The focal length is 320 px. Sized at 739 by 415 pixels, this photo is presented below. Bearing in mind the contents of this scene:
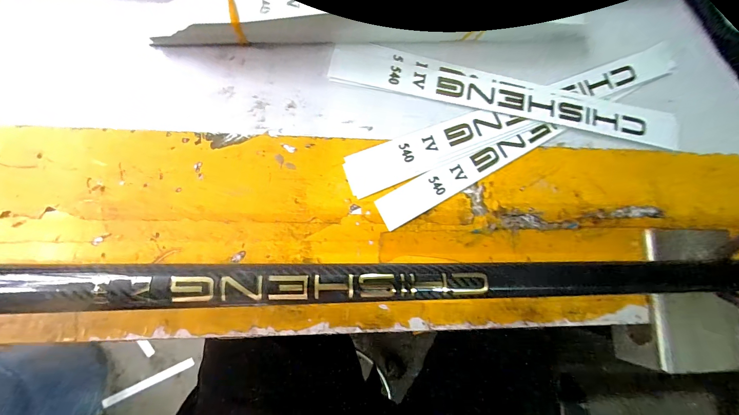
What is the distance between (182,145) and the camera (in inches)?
7.02

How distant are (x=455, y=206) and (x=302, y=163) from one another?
94 mm

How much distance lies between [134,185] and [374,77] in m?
0.15

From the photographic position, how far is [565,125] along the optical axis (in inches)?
8.05

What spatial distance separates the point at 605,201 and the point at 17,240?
33.4cm

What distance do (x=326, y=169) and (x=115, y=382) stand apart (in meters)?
0.99

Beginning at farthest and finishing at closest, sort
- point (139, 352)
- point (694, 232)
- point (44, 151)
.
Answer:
point (139, 352) > point (694, 232) > point (44, 151)

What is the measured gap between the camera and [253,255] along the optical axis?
0.17m

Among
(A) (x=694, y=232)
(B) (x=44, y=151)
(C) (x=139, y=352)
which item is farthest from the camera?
(C) (x=139, y=352)

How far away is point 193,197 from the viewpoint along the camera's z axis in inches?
6.91

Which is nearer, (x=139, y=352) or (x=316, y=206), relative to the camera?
(x=316, y=206)

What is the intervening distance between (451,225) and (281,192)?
101 mm

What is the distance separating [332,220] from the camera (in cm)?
18.2

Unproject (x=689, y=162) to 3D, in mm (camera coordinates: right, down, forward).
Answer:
(211, -30, 208)

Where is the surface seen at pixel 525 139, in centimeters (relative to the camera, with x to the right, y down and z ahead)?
(9.9, -4.3, 20.1)

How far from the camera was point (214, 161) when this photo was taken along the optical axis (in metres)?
0.18

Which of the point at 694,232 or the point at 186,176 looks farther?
the point at 694,232

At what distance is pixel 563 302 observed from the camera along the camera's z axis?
190 mm

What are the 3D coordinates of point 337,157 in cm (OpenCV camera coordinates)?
(-1.9, -3.0, 18.7)

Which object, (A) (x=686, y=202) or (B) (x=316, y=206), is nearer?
(B) (x=316, y=206)

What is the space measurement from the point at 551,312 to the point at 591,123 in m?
0.12

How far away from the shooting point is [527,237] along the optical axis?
19.2 centimetres

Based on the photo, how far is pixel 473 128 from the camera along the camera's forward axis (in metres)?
0.20
